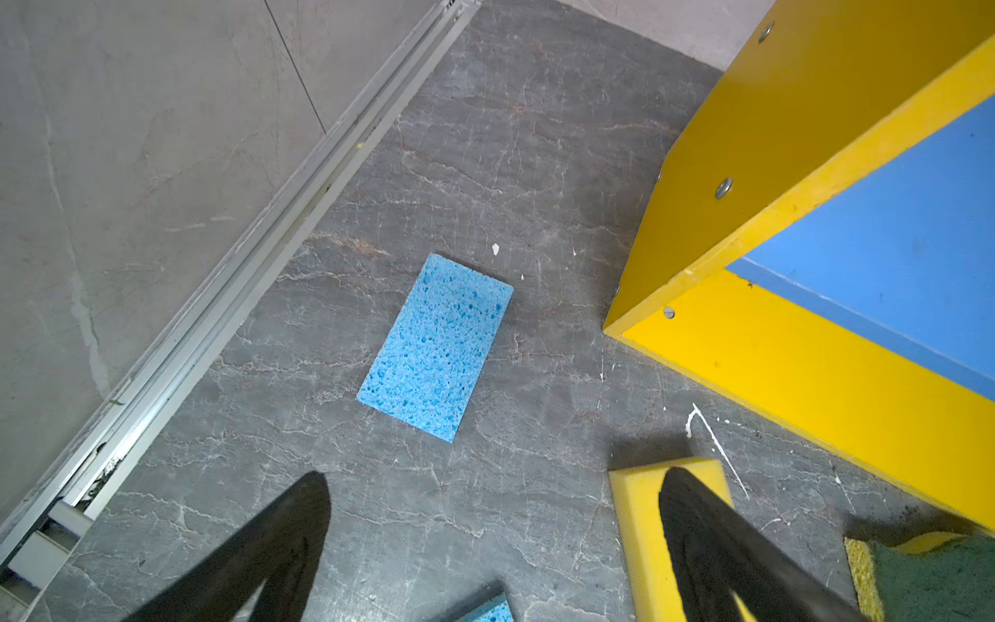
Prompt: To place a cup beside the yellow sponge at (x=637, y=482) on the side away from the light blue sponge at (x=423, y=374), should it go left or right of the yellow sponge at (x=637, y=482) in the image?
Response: right

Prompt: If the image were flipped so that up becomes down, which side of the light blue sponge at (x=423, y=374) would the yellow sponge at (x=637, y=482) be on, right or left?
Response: right

